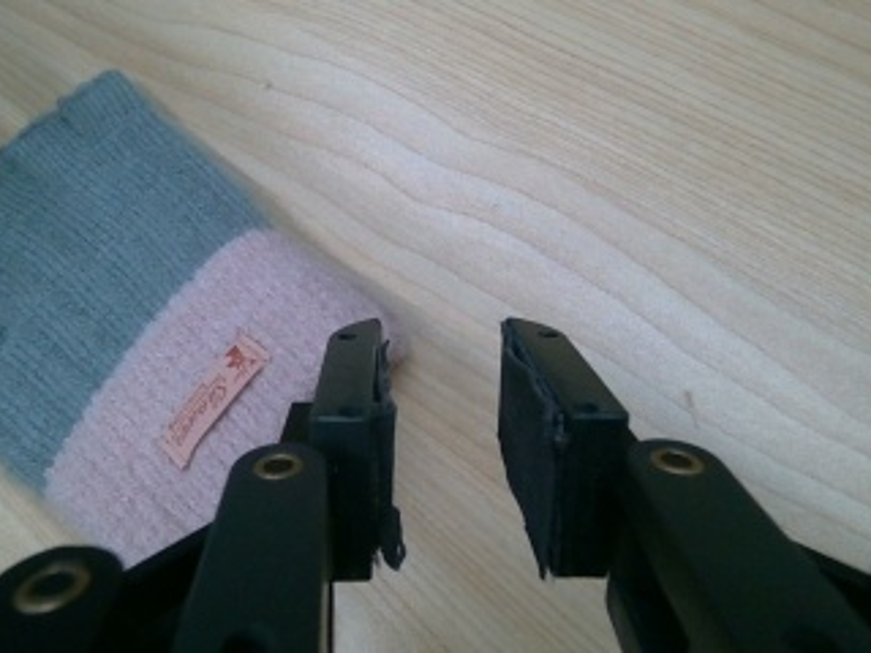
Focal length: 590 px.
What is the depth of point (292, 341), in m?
0.136
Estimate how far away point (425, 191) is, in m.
0.184
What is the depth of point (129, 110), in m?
0.199
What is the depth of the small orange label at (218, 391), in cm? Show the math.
Real size: about 3.2 cm
Opposite edges: (168, 456), (257, 342)
Size in the image = sqrt((257 - 168)^2 + (456 - 342)^2) = 145 px
Depth = focal length * real size / size in the image = 590 * 3.2 / 145 = 13.0 cm
